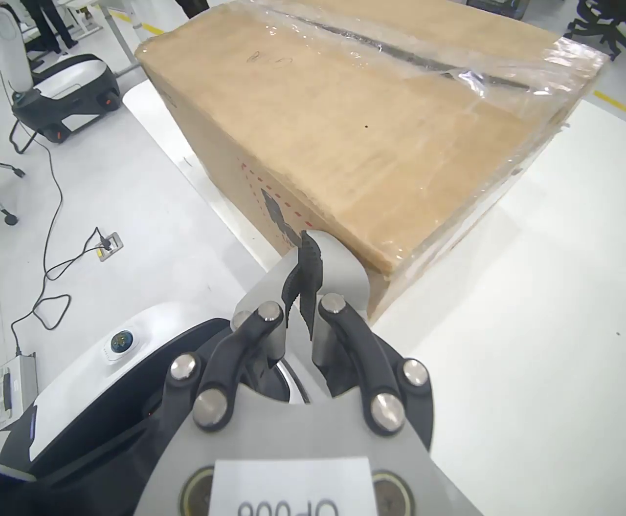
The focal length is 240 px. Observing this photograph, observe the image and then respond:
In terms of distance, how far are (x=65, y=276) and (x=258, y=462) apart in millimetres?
1461

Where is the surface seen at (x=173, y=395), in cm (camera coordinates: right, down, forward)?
(-3.5, 4.0, 6.4)

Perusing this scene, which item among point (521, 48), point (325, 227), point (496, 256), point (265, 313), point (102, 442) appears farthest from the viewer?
point (102, 442)

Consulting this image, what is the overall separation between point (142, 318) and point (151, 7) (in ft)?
14.61

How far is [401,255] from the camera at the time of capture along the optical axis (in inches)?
3.64

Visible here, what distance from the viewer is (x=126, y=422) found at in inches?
19.09

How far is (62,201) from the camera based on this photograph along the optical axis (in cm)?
129.4

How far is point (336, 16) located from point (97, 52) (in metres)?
3.82

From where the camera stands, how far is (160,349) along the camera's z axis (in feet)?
1.67

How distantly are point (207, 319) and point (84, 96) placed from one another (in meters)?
1.98

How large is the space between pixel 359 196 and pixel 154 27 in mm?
3906

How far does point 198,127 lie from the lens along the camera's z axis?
6.85 inches

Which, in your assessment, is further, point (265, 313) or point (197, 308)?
point (197, 308)

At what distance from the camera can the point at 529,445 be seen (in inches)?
6.05

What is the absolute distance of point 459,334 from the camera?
0.20 meters

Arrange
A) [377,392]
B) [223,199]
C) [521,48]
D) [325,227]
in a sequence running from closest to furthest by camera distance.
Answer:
1. [377,392]
2. [325,227]
3. [521,48]
4. [223,199]

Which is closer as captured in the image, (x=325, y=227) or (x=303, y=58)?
(x=325, y=227)

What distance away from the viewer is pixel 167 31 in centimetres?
239.6

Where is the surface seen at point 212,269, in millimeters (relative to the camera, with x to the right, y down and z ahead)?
(-375, 78, 991)

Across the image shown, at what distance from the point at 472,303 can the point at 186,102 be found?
0.967 feet

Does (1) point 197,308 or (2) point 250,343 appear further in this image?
(1) point 197,308

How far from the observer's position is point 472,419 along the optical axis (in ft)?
0.55

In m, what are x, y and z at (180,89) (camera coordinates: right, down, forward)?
(-0.084, -0.112, 0.157)
